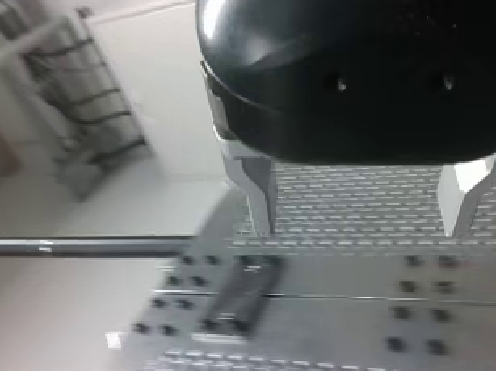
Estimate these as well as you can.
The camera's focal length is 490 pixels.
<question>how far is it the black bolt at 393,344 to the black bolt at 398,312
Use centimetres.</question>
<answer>Estimated: 3.2 cm.</answer>
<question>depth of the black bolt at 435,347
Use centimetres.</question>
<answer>Depth: 37.2 cm.</answer>
